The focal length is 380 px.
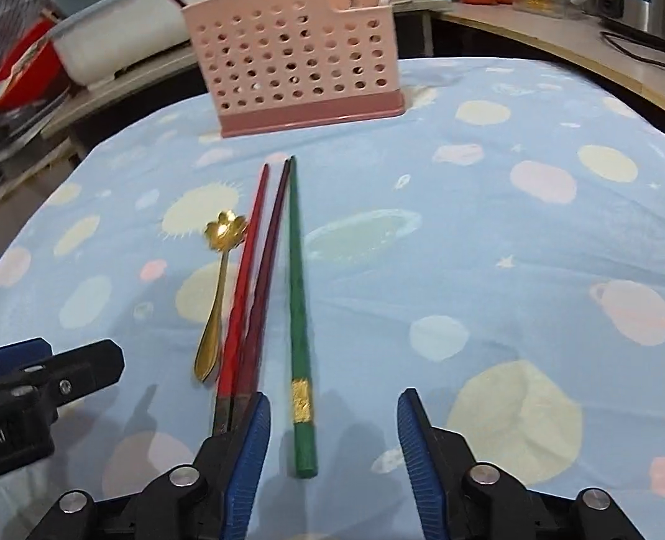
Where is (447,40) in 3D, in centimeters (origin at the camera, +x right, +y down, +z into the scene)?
(24.2, -50.1, 70.0)

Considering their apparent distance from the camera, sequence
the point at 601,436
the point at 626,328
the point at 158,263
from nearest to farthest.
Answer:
the point at 601,436, the point at 626,328, the point at 158,263

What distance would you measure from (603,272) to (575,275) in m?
0.02

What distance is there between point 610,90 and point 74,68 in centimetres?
89.7

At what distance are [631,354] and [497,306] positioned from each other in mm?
69

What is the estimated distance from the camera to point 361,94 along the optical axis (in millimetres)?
322

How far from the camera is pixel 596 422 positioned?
0.11 m

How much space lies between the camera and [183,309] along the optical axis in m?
0.20

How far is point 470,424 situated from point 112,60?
82.2 cm

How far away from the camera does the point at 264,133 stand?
1.146ft

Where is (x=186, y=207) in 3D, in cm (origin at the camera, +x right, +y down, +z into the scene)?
(-11.0, -4.9, 27.7)

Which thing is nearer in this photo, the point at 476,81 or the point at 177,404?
the point at 177,404

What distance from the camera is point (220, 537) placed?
0.06 m

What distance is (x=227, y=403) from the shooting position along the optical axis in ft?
0.48

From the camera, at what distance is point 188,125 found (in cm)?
42.5

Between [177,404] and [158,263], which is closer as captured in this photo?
[177,404]

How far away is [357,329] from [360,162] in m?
0.15

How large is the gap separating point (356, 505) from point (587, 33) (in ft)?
2.50

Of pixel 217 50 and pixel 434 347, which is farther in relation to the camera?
pixel 217 50

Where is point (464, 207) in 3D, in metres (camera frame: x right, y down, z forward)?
(0.077, -0.038, 0.217)

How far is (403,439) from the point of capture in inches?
4.10

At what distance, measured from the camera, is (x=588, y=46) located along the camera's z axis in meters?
0.40

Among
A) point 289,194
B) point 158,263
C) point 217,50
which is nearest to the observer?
point 158,263
